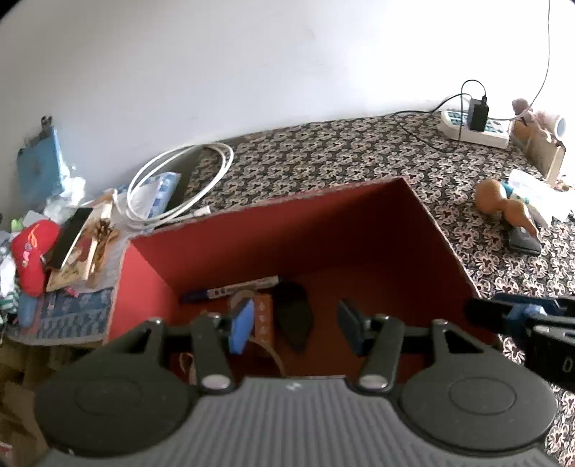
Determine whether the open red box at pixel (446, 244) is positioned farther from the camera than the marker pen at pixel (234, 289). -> no
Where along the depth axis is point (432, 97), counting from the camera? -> about 56.1 centimeters
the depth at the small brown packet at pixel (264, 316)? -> about 28.1 centimeters
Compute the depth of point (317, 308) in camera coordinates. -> about 30.5 centimeters
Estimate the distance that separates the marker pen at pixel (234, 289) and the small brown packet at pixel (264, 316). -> about 6.3 centimeters
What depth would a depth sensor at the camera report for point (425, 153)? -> about 47.7 centimeters
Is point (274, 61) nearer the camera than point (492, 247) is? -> no
